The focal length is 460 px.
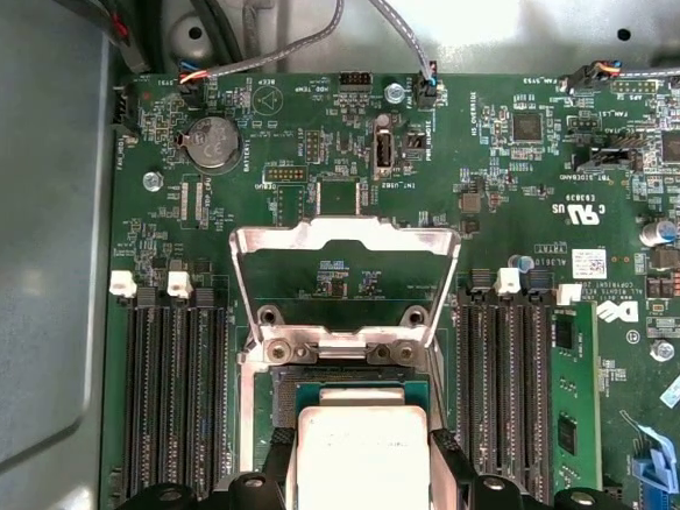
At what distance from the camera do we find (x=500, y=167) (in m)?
0.180

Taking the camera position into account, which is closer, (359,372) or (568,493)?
(568,493)

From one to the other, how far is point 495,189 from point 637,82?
0.072 metres

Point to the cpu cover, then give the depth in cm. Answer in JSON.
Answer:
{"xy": [342, 235], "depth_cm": 17.5}

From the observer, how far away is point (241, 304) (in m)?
0.175

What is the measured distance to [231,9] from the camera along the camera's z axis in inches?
7.98

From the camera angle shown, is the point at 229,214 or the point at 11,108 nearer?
the point at 11,108

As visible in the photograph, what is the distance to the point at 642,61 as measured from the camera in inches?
7.81

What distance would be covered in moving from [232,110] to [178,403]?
0.115 m

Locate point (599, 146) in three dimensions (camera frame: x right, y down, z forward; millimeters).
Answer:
(101, -42, 181)

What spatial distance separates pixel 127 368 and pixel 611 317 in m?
0.184

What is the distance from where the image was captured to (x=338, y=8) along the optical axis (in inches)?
6.56

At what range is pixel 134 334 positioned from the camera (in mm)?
172

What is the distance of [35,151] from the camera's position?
137 mm

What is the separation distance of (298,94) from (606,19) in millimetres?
138

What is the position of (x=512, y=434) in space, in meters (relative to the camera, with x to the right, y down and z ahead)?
(0.063, 0.066, 0.169)

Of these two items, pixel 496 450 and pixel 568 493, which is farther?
pixel 496 450

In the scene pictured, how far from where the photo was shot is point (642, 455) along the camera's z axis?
17.2 cm
